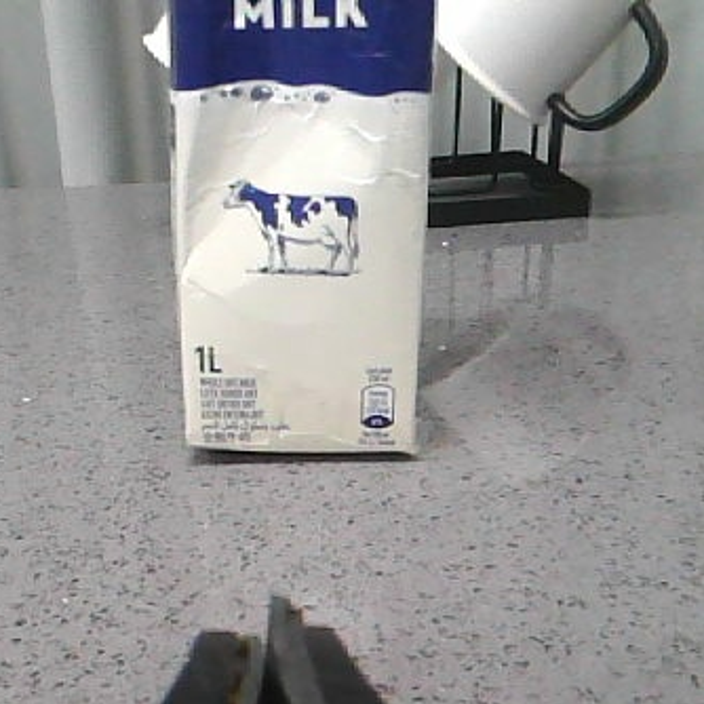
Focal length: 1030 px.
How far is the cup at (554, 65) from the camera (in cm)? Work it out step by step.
Physical span ~ 10.6 cm
Endpoints: (458, 65), (667, 65)
Apparent span = 667 - 458 = 209 px
Distance = focal length * physical span / apparent span = 1030 * 10.6 / 209 = 52.2 cm
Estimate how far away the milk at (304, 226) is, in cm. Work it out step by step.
Physical span ~ 7.2 cm
Endpoints: (176, 226), (424, 226)
Apparent span = 424 - 176 = 248 px
Distance = focal length * physical span / apparent span = 1030 * 7.2 / 248 = 29.9 cm
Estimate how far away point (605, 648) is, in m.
0.241
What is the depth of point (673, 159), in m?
0.742
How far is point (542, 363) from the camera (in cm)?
40.3
